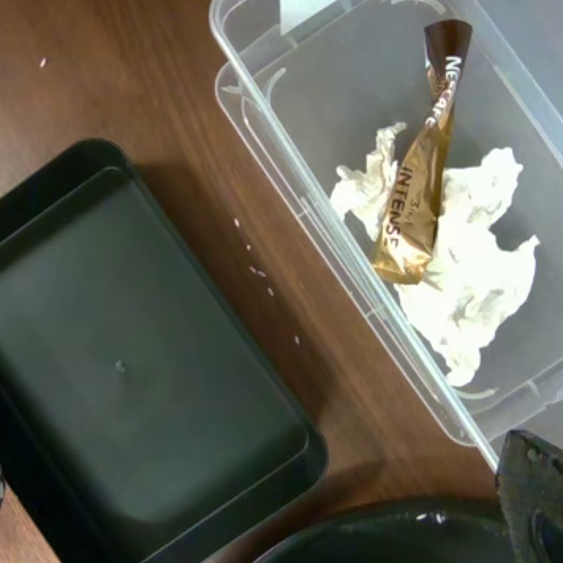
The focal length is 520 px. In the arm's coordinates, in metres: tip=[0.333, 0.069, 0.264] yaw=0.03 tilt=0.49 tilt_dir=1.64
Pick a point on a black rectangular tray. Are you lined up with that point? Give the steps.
Black rectangular tray: pixel (89, 350)
Going straight down, the gripper lands at: (259, 340)
Error right in the image ~ -0.123 m
Error up in the image ~ -0.009 m
Image right, in the arm's axes = (cos(yaw), sin(yaw)) = (cos(0.03), sin(0.03)) = (1.000, 0.030)
Image up, in the arm's axes = (-sin(yaw), cos(yaw)) = (-0.030, 1.000)
Move = error right * image right + error up * image up = -0.123 * (1.000, 0.030) + (-0.009) * (-0.030, 1.000) = (-0.123, -0.013) m
Target = tip + move = (0.333, 0.069) + (-0.123, -0.013) = (0.210, 0.056) m
Distance to move = sqrt((-0.123)**2 + (-0.013)**2) = 0.124 m
Lined up (within 0.02 m)? 0.124 >= 0.02, so no
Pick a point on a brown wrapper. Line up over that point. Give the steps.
Brown wrapper: pixel (402, 255)
Going straight down, the gripper lands at: (259, 340)
Error right in the image ~ 0.092 m
Error up in the image ~ 0.059 m
Image right, in the arm's axes = (cos(yaw), sin(yaw)) = (cos(0.03), sin(0.03)) = (1.000, 0.030)
Image up, in the arm's axes = (-sin(yaw), cos(yaw)) = (-0.030, 1.000)
Move = error right * image right + error up * image up = 0.092 * (1.000, 0.030) + 0.059 * (-0.030, 1.000) = (0.090, 0.062) m
Target = tip + move = (0.333, 0.069) + (0.090, 0.062) = (0.423, 0.131) m
Distance to move = sqrt(0.090**2 + 0.062**2) = 0.109 m
Lined up to begin with (within 0.02 m)? 0.109 >= 0.02, so no
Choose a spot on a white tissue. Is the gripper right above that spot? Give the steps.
White tissue: pixel (472, 291)
Going straight down, the gripper lands at: (259, 340)
Error right in the image ~ 0.140 m
Error up in the image ~ 0.036 m
Image right, in the arm's axes = (cos(yaw), sin(yaw)) = (cos(0.03), sin(0.03)) = (1.000, 0.030)
Image up, in the arm's axes = (-sin(yaw), cos(yaw)) = (-0.030, 1.000)
Move = error right * image right + error up * image up = 0.140 * (1.000, 0.030) + 0.036 * (-0.030, 1.000) = (0.139, 0.040) m
Target = tip + move = (0.333, 0.069) + (0.139, 0.040) = (0.472, 0.109) m
Distance to move = sqrt(0.139**2 + 0.040**2) = 0.145 m
Lined up (within 0.02 m)? 0.145 >= 0.02, so no
